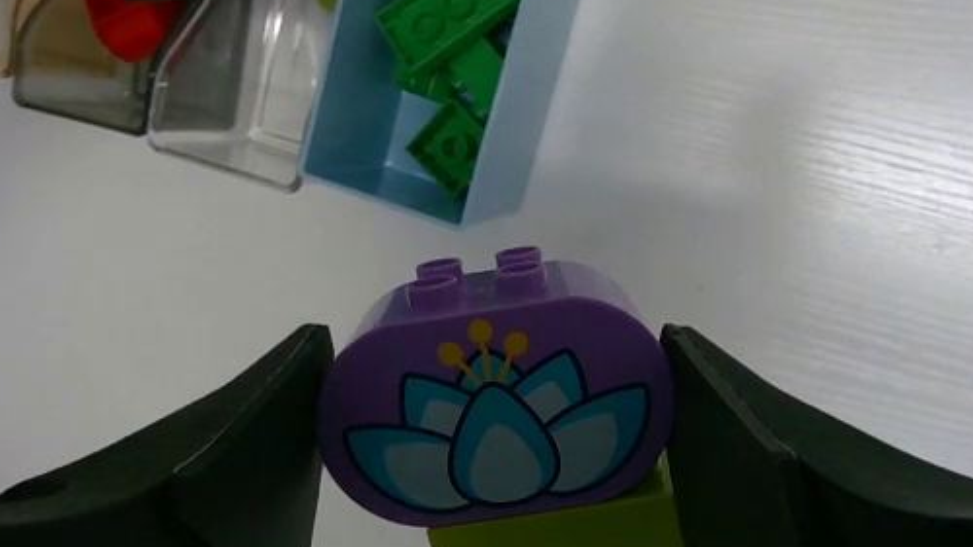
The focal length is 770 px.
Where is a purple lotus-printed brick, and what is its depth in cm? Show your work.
Location: (504, 392)
Edges: (475, 272), (510, 515)
Size in pixels = sqrt((510 - 475)**2 + (515 - 272)**2) = 246 px
True size ~ 4.4 cm
Distance = focal length * true size / size in pixels = 770 * 4.4 / 246 = 13.8 cm
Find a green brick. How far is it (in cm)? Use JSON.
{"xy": [456, 4], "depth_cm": 31.2}
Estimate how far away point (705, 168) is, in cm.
32.5
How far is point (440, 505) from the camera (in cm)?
13.3
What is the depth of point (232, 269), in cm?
40.4
